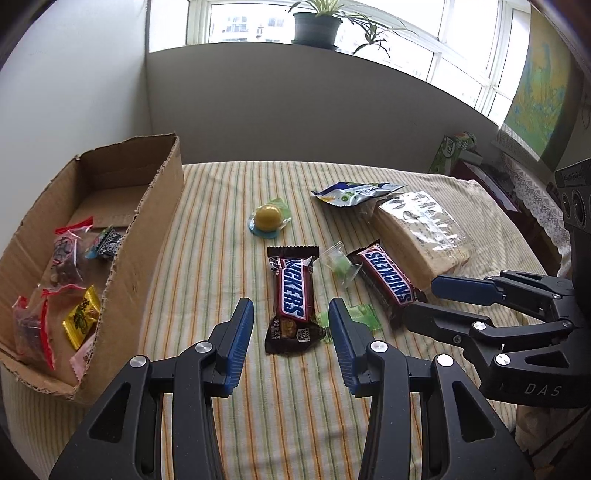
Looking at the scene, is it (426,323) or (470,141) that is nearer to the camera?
(426,323)

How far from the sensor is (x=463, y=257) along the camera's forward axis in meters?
0.171

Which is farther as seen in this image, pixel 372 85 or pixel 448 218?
pixel 372 85

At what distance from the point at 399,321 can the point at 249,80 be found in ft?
2.202

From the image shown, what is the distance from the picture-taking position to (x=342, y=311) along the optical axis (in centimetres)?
10.4

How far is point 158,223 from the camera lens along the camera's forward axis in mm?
166

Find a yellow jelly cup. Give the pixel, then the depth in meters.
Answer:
[267, 217], 0.203 meters

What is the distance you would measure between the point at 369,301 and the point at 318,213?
0.107 meters

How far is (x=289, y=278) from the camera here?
0.159m

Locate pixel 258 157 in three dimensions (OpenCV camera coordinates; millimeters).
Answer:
(-112, -294, 716)

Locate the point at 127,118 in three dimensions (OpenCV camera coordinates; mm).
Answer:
(-408, -315, 389)

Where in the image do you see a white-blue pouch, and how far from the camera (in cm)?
[354,193], 21.6 cm

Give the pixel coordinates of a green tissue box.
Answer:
[449,153]

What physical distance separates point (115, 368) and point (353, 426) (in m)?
0.145

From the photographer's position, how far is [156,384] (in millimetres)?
60

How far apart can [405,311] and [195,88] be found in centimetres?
70.8

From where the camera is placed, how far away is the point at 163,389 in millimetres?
61

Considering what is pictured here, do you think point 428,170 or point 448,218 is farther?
point 428,170

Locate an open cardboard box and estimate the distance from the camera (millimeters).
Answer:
[148, 222], 142 millimeters

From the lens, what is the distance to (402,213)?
20.8 centimetres

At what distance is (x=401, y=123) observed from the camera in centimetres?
68.0
